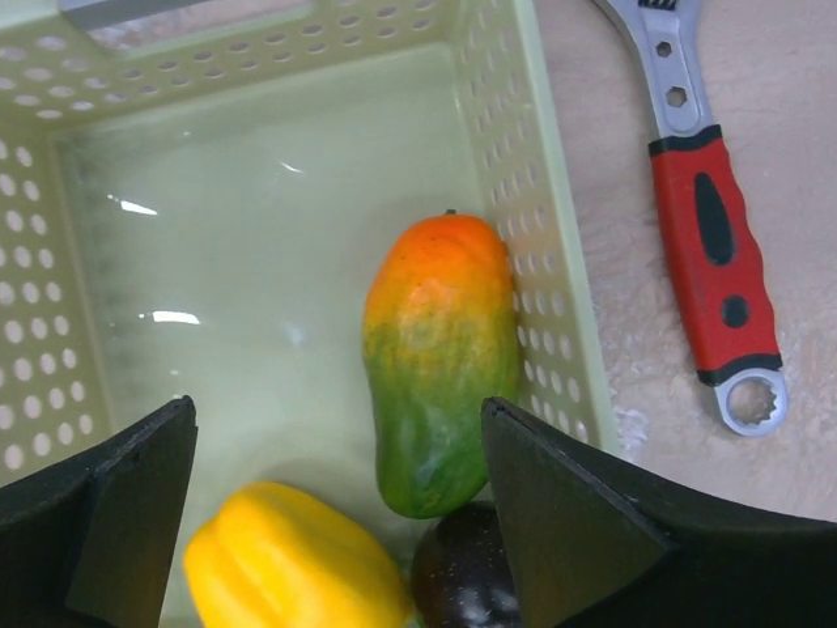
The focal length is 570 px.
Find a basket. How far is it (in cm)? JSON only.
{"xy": [166, 189], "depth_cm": 26.3}
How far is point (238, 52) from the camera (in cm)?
22.7
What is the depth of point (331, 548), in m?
0.218
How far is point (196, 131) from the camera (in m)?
0.262
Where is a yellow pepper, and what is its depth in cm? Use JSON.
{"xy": [287, 565], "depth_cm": 20.7}
